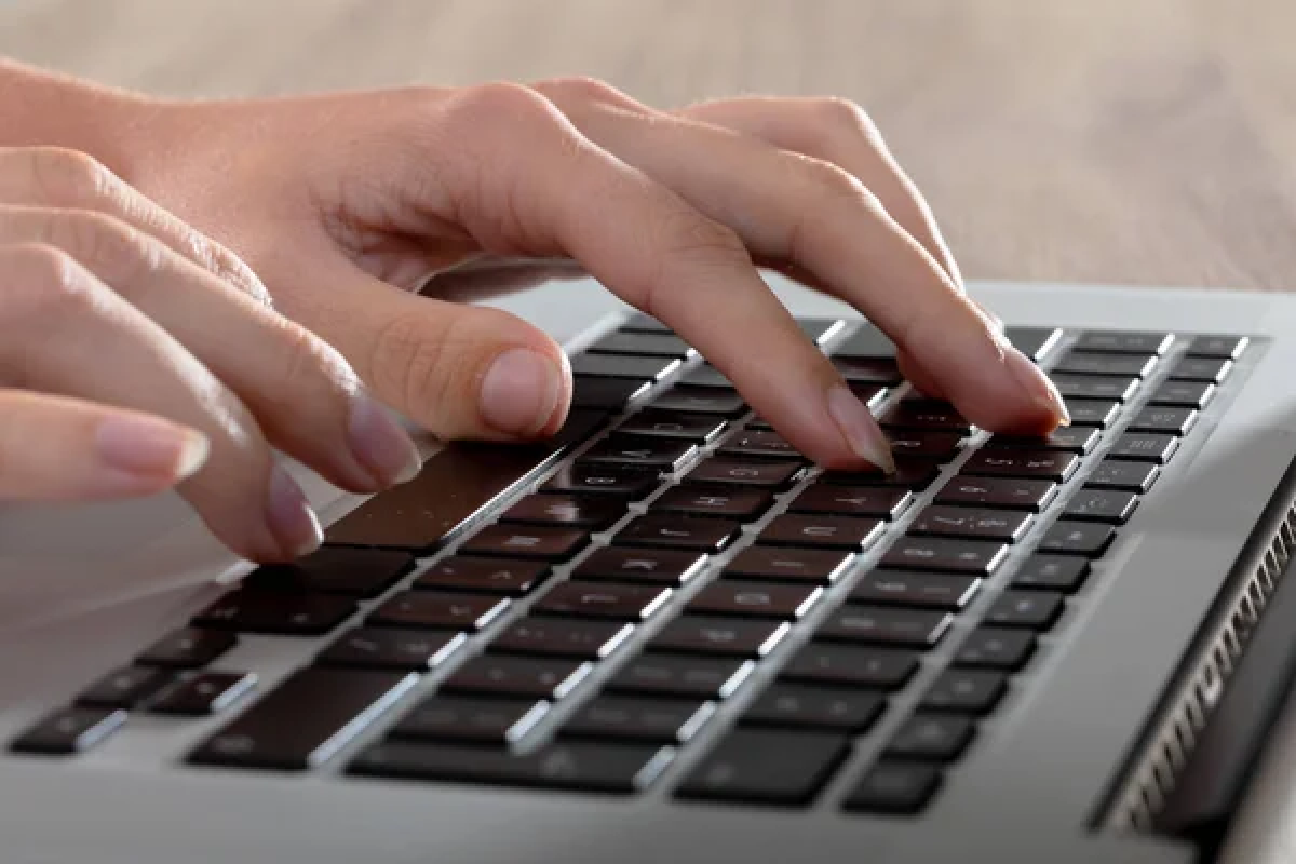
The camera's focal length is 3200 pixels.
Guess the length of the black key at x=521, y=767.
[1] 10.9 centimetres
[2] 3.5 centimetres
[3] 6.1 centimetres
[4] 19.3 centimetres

[2] 3.5 centimetres

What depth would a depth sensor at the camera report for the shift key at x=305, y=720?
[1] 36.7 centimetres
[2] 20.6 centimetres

[1] 36.7 centimetres

